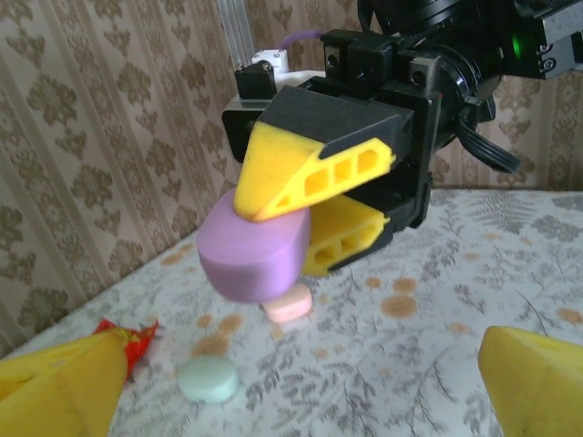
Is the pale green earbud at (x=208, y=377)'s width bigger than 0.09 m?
No
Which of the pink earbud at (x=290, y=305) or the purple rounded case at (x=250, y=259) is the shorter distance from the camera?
The purple rounded case
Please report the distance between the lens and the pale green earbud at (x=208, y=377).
33.2 cm
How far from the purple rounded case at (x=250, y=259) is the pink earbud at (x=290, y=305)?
30.3 cm
